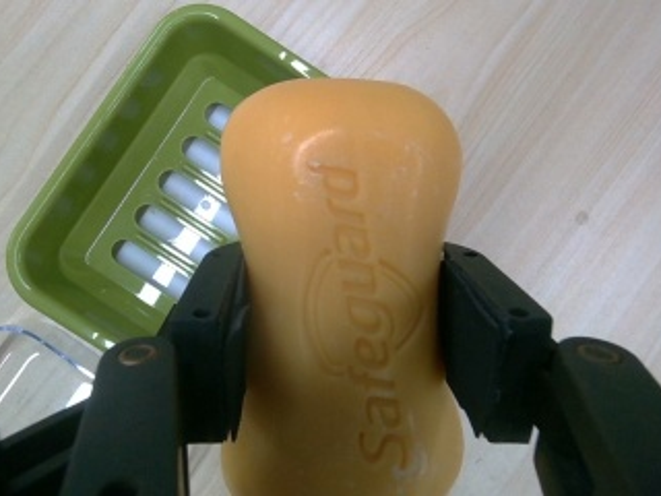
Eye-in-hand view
point-to-point distance point (29, 441)–the green dish @ (79, 222) (centimeters) ... 12.7
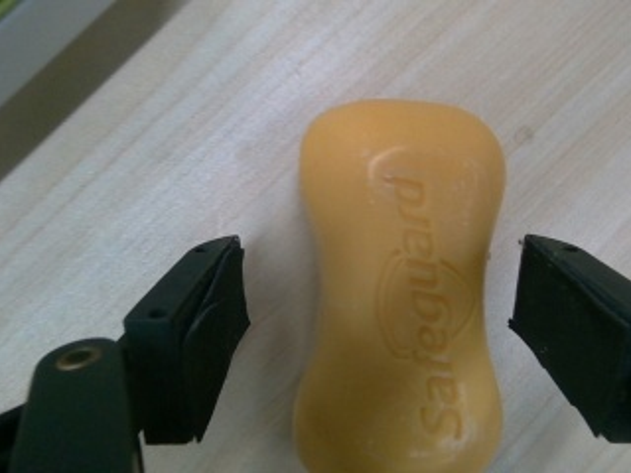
point-to-point distance the orange soap bar @ (399, 304)–point (139, 355) (centimeters) ... 4.4
